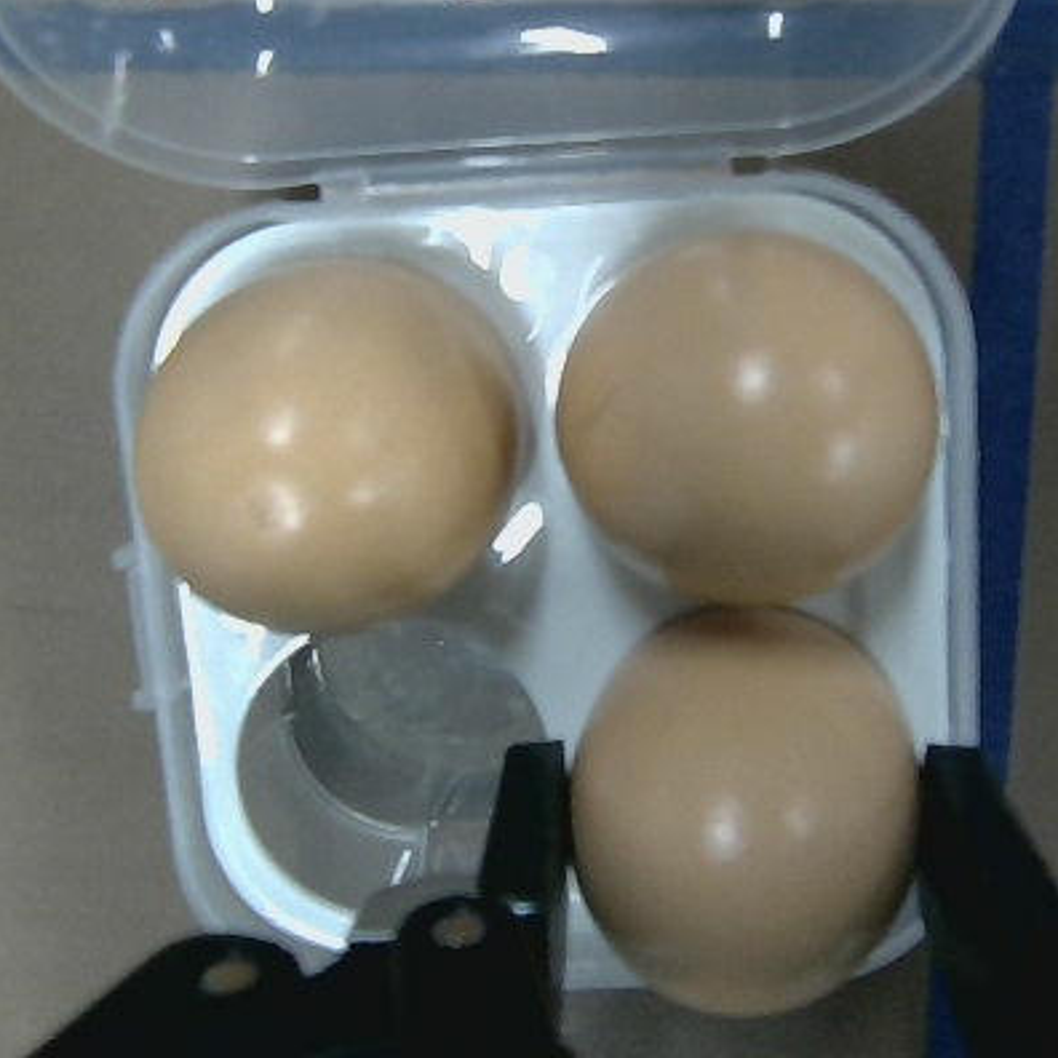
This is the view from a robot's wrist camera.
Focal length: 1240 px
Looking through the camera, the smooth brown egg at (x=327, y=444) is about 0.12 m away.
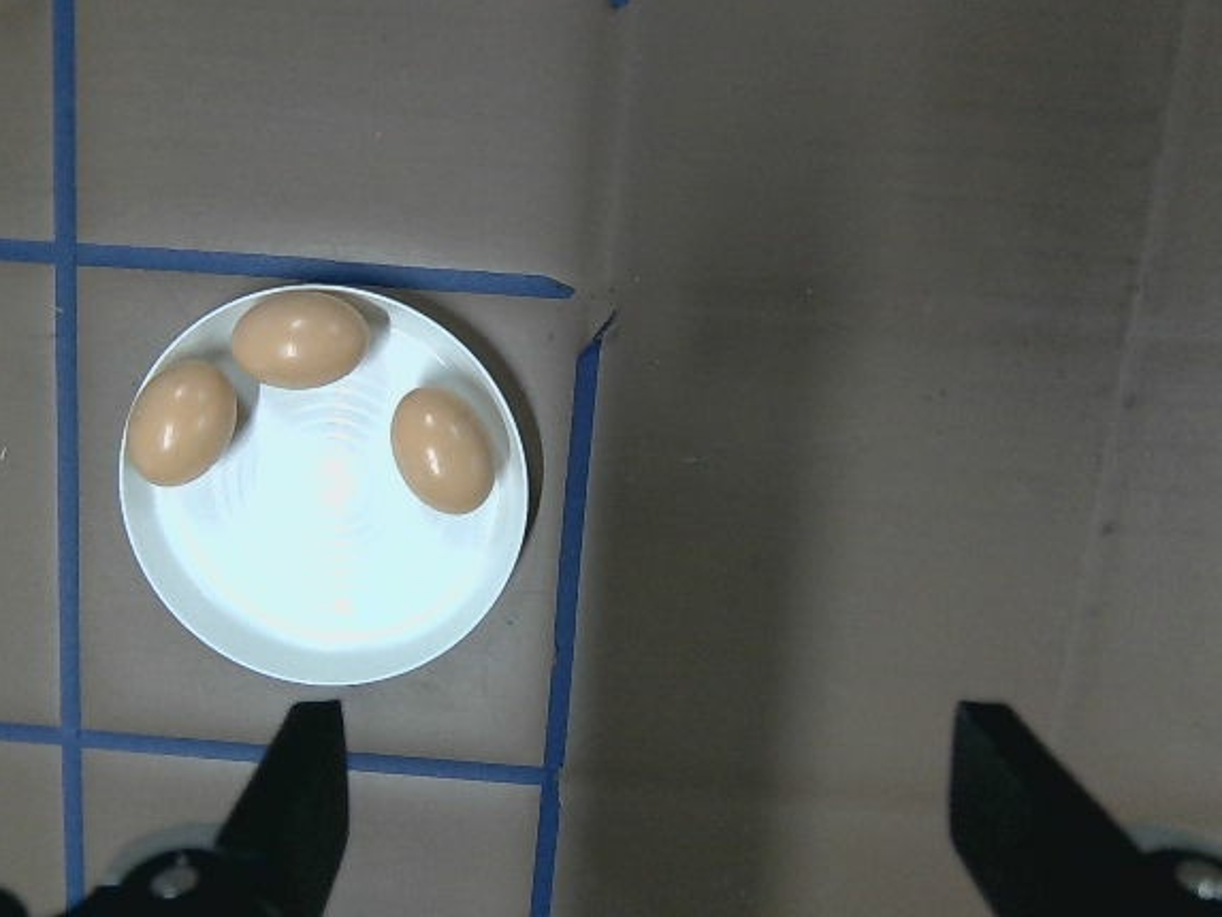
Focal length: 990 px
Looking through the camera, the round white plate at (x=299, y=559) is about 0.45 m away.
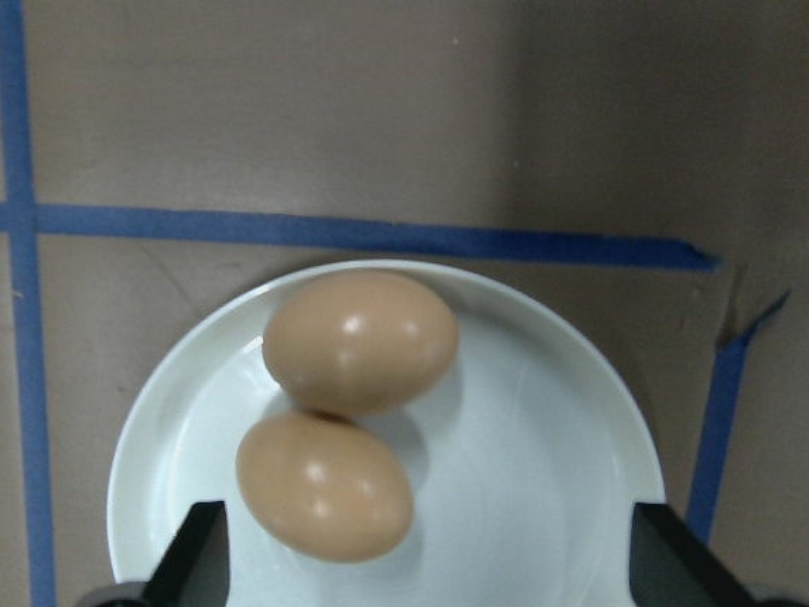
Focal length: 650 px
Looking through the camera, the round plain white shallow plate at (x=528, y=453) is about 0.22 m away.
